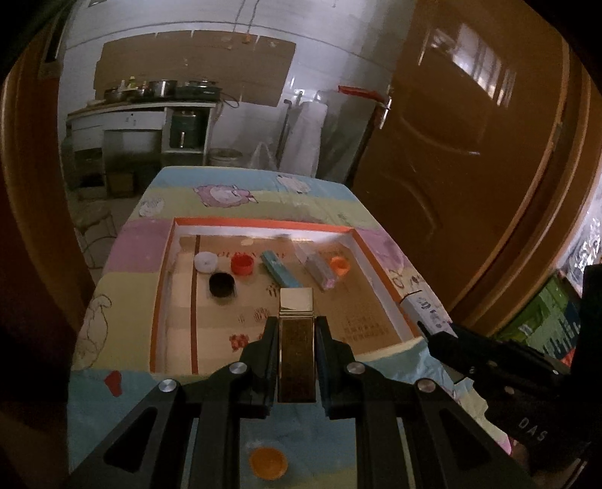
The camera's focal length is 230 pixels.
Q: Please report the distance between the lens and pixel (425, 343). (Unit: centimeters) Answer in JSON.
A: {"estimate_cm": 27.3}
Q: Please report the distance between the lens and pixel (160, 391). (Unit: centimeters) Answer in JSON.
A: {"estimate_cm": 5.7}
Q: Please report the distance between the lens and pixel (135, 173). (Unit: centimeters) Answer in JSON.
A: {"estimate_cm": 141.4}
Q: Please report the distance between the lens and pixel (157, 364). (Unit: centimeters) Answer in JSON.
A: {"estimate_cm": 15.4}
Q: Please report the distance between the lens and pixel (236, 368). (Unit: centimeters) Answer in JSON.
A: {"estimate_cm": 7.6}
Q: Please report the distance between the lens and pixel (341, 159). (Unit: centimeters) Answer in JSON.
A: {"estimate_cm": 147.7}
